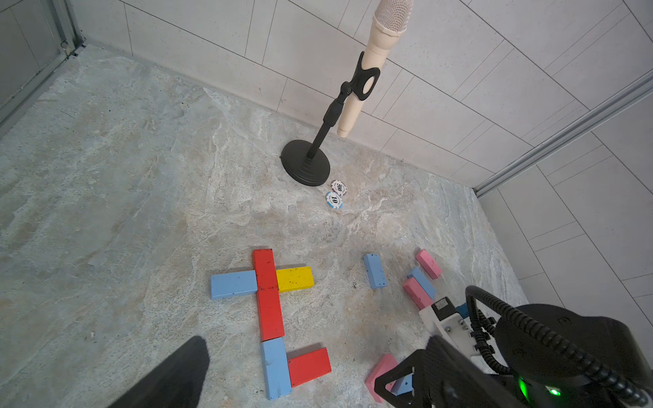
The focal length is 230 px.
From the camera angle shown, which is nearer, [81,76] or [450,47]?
[81,76]

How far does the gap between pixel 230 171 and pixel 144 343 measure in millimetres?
267

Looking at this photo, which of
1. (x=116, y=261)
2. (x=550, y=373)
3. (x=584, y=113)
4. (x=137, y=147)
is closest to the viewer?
(x=550, y=373)

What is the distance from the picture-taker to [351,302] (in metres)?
0.394

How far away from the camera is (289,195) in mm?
451

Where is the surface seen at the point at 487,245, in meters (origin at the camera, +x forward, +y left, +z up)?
(0.683, -0.511, -0.092)

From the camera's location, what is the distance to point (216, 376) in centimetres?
26.9

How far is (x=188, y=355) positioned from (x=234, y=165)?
390 millimetres

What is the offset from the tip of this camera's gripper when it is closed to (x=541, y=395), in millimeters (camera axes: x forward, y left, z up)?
(84, -178, -84)

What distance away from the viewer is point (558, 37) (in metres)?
0.480

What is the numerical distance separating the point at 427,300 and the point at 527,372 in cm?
28.2

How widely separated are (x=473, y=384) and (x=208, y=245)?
0.342m

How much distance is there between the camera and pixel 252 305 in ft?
1.059

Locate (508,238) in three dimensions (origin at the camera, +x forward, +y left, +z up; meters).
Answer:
(0.776, -0.655, -0.082)

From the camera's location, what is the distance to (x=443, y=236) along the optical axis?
0.609 m

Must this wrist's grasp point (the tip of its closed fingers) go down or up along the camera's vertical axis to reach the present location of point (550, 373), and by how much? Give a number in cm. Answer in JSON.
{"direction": "down", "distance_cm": 6.0}

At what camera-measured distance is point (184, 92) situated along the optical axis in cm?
47.1

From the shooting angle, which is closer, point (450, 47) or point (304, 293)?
point (304, 293)

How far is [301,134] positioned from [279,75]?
12.8 cm

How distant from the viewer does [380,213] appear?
54.2cm

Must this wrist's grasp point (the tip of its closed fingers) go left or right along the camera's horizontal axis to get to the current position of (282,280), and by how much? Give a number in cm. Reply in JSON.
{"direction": "left", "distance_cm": 5.3}

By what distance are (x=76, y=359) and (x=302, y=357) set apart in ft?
0.788

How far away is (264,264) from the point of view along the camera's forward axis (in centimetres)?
34.5

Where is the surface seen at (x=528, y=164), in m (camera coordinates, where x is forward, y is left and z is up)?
(0.743, -0.690, 0.150)

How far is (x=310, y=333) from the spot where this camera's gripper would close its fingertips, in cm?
27.1

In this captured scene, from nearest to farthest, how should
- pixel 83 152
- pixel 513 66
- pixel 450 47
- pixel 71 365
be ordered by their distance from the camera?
pixel 71 365 < pixel 83 152 < pixel 450 47 < pixel 513 66

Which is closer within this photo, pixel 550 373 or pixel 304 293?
pixel 550 373
